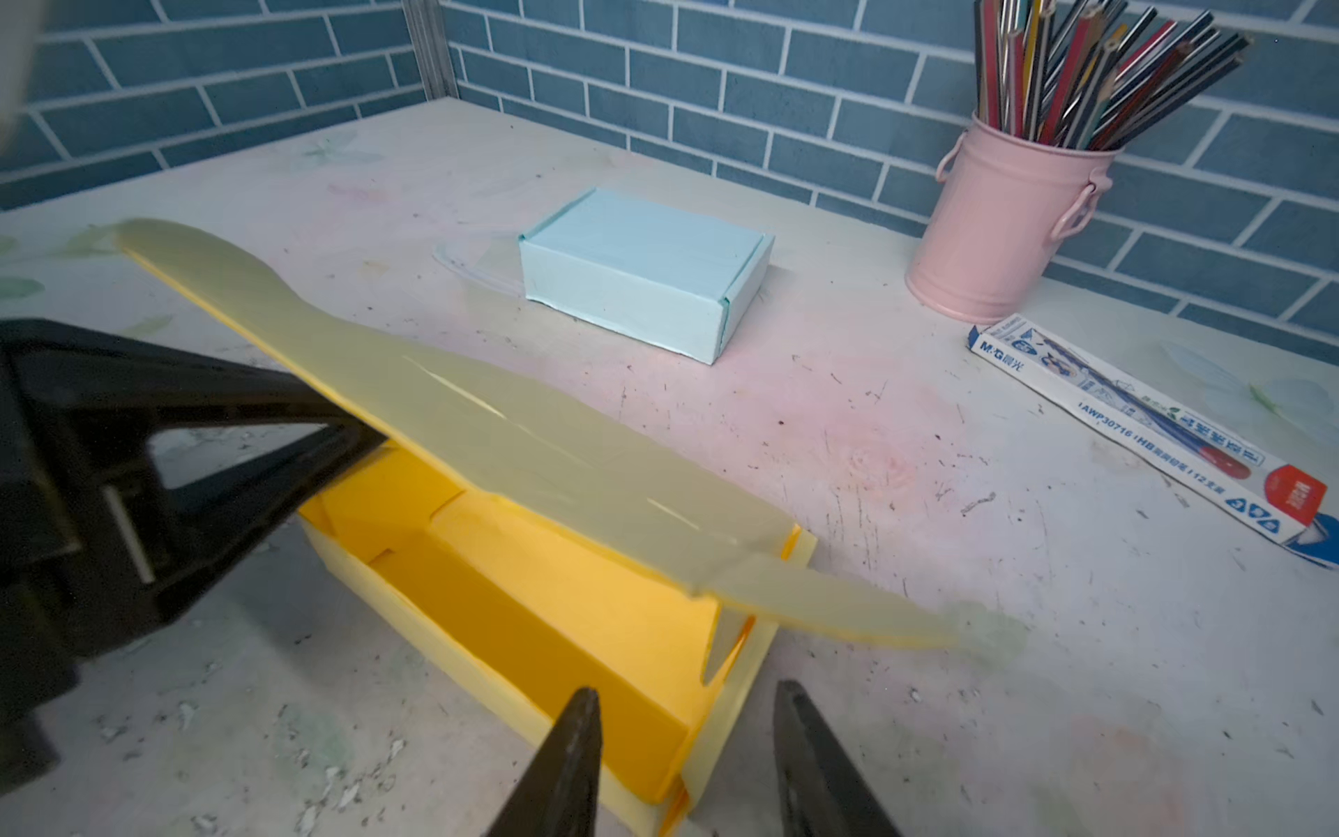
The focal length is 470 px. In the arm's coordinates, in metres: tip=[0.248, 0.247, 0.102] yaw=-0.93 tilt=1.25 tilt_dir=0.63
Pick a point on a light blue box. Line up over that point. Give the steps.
Light blue box: pixel (657, 271)
Where the gripper would land: (668, 780)
Offset right in the picture ≈ -0.009 m
Offset up in the picture ≈ 0.259 m
Picture right, in the arm's axes = (cos(yaw), sin(yaw)) = (cos(-0.93), sin(-0.93)) = (0.598, -0.802)
Picture up, in the arm's axes = (-sin(yaw), cos(yaw)) = (0.802, 0.598)
Move = offset right * picture right + offset up * picture up = -0.009 * (0.598, -0.802) + 0.259 * (0.802, 0.598) = (0.202, 0.162) m
New position = tip + move = (0.248, 0.247) + (0.202, 0.162) = (0.450, 0.409) m
Length of the move = sqrt(0.202^2 + 0.162^2) = 0.259 m
Lined up before moving (within 0.02 m)? 0.259 >= 0.02, so no
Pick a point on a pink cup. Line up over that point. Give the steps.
Pink cup: pixel (1020, 196)
Where the gripper would land: (668, 780)
Offset right in the picture ≈ 0.228 m
Offset up in the picture ≈ 0.294 m
Picture right, in the arm's axes = (cos(yaw), sin(yaw)) = (cos(-0.93), sin(-0.93)) = (0.598, -0.802)
Picture up, in the arm's axes = (-sin(yaw), cos(yaw)) = (0.802, 0.598)
Move = offset right * picture right + offset up * picture up = 0.228 * (0.598, -0.802) + 0.294 * (0.802, 0.598) = (0.372, -0.007) m
New position = tip + move = (0.248, 0.247) + (0.372, -0.007) = (0.620, 0.240) m
Length of the move = sqrt(0.372^2 + (-0.007)^2) = 0.372 m
Lined up before moving (within 0.02 m)? 0.372 >= 0.02, so no
